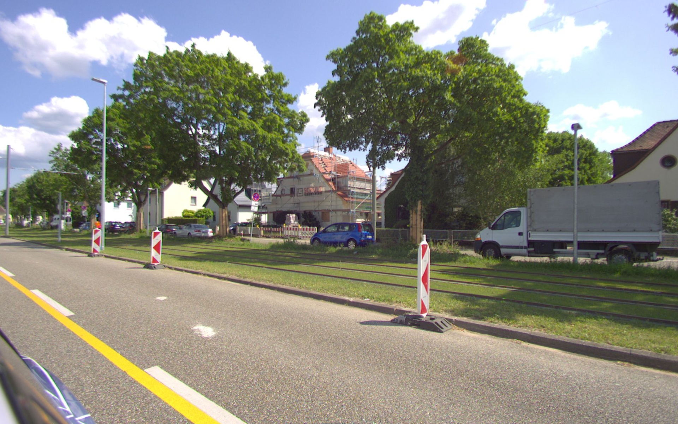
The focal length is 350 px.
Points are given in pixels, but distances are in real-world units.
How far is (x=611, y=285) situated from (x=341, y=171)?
110 feet

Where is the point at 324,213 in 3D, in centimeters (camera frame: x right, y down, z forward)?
(-106, 27, 3910)

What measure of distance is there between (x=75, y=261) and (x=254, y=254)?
707 cm

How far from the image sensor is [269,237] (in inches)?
1391

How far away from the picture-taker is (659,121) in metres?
24.2

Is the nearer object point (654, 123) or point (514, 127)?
point (514, 127)

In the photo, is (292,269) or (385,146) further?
(385,146)

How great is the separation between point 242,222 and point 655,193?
45.9 m

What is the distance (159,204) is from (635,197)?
6389 centimetres

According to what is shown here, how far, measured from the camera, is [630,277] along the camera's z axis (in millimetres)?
9477

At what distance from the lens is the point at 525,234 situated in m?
13.4

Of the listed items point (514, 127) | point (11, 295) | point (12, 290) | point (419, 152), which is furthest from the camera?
point (419, 152)

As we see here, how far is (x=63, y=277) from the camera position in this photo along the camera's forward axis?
30.3 feet

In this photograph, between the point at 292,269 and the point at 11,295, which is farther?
the point at 292,269

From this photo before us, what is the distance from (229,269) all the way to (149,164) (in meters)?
30.6

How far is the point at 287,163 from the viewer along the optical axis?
27925 mm

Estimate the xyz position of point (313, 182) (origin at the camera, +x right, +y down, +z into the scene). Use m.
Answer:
(-2.31, -3.11, 40.18)

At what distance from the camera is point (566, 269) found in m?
10.8

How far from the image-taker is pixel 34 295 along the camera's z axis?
22.5ft

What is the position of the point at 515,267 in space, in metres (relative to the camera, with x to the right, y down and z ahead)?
(6.07, 1.83, 11.81)

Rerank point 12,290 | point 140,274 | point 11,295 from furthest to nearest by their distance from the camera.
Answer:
point 140,274 > point 12,290 > point 11,295

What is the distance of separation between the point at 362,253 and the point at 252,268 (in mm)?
6216

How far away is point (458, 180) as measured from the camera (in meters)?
25.6
